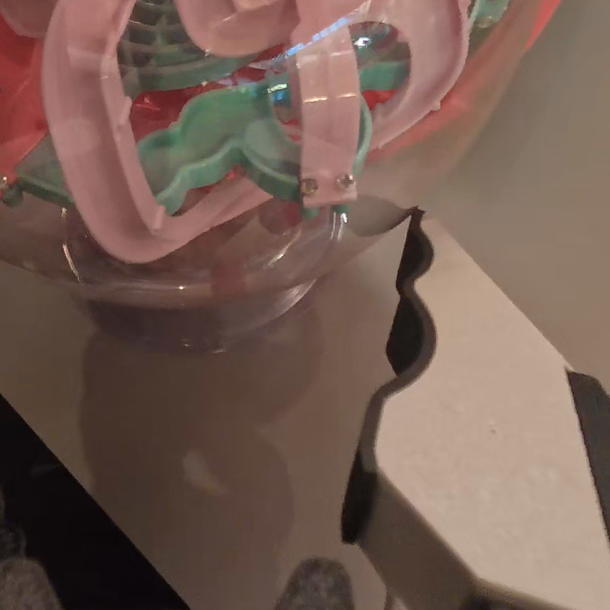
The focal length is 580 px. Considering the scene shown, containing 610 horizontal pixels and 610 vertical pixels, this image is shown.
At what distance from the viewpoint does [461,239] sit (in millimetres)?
229

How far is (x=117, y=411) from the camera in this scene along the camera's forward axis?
19.1 centimetres

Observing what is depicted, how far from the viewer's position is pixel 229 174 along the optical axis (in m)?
0.09

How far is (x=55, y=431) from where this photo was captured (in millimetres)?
185

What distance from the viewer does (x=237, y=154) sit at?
90mm
